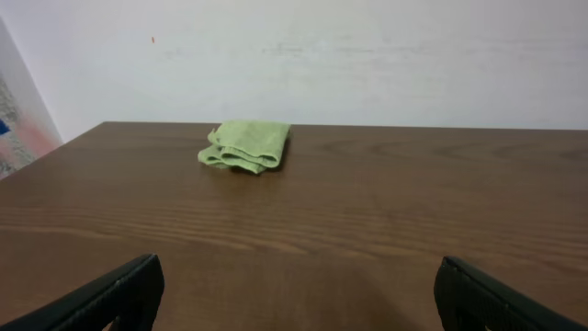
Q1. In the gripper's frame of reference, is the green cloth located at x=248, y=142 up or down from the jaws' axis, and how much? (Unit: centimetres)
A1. Down by 10.5 centimetres.

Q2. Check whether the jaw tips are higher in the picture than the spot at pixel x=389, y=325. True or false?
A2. True.

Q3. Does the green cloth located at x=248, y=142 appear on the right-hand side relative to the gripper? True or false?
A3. False.

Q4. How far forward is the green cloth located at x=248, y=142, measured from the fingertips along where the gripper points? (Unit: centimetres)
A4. 37.9 centimetres.

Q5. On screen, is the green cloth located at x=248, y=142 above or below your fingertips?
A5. Above.

